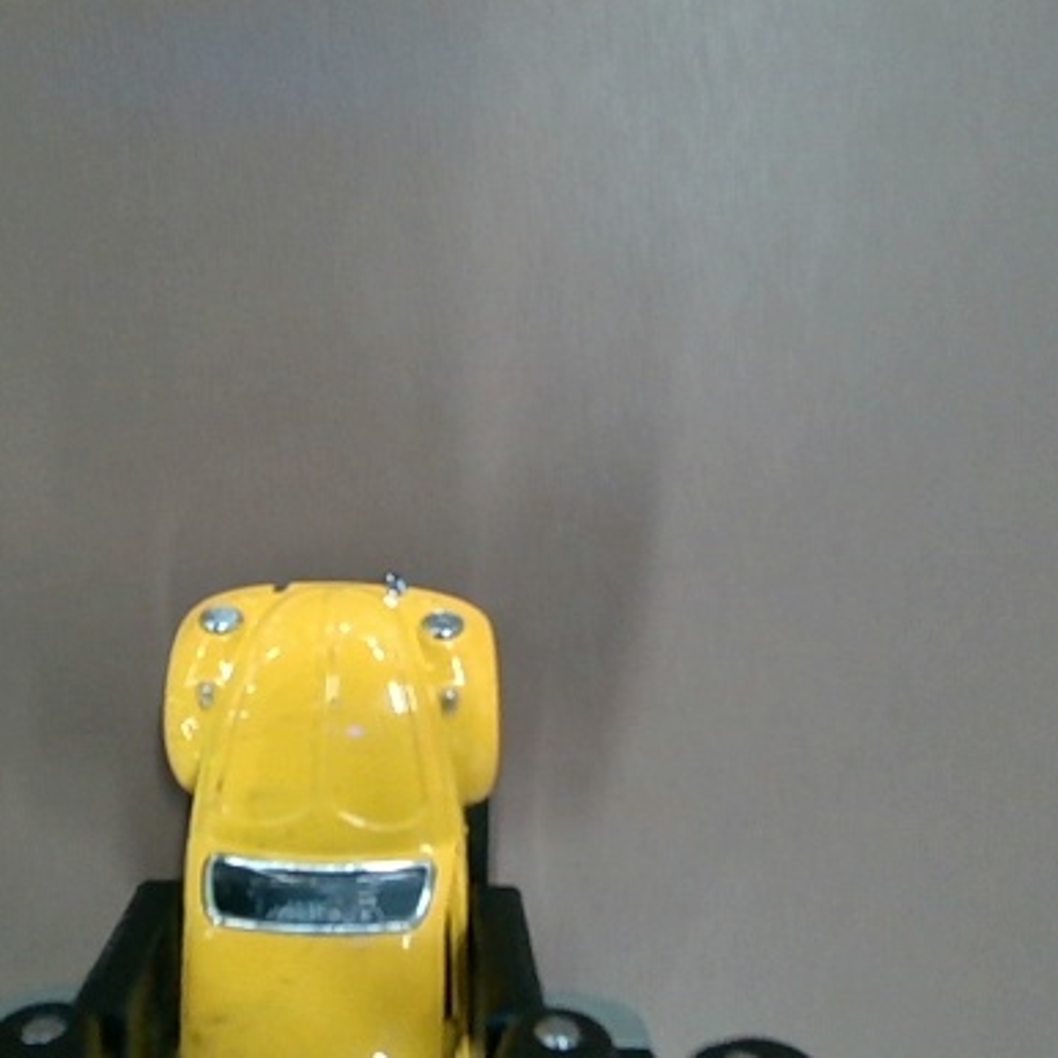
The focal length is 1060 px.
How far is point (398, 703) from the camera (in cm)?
13.7
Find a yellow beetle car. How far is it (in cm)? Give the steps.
Position in the image: (333, 705)
Edge pixels: (185, 894), (467, 894)
Apparent span = 467 - 185 = 282 px
Real span: about 3.5 cm
Depth = focal length * real span / apparent span = 1060 * 3.5 / 282 = 13.2 cm
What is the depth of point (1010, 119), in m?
0.158
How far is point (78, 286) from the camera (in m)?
0.161
